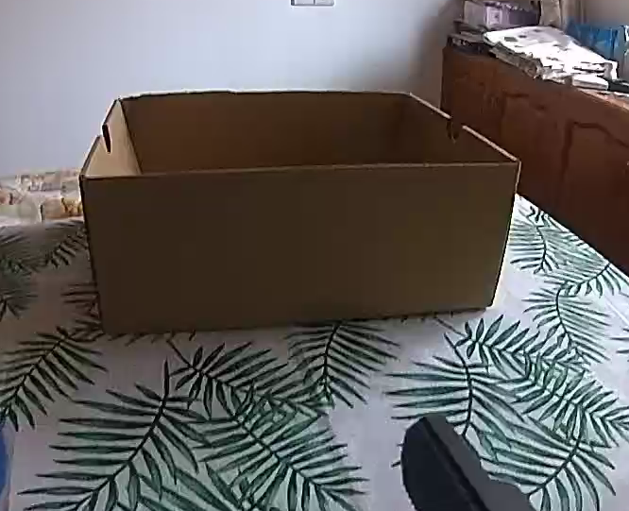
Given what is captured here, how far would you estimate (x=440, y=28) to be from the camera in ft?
7.63

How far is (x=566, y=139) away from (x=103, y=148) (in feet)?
5.52

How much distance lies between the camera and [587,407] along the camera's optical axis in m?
0.35

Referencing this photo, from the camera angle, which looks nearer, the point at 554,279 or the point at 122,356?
the point at 122,356

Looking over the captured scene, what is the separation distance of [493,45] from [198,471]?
1995 millimetres

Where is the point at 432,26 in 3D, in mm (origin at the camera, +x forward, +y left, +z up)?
(2314, -531, 963)

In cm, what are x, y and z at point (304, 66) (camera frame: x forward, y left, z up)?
(224.5, 2.3, 75.5)

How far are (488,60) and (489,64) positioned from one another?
0.02m

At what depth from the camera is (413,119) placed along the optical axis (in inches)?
22.81

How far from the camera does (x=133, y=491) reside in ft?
0.90

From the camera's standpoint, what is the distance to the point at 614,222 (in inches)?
61.77

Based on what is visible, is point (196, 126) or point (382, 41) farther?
point (382, 41)

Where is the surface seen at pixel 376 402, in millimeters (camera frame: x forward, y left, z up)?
(354, -40, -91)

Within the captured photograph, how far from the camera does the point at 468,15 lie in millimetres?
2177

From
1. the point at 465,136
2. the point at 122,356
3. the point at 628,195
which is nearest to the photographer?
the point at 122,356

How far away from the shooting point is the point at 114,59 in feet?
6.59

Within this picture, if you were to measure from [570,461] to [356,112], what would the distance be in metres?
0.41

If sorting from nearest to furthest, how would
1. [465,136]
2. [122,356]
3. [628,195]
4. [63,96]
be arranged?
1. [122,356]
2. [465,136]
3. [628,195]
4. [63,96]

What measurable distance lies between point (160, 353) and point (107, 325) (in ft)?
0.15

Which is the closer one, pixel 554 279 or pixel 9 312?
pixel 9 312

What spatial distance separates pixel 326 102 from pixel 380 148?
7.8cm

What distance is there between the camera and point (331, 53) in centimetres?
224.9

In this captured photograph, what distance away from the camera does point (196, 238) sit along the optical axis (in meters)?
0.37
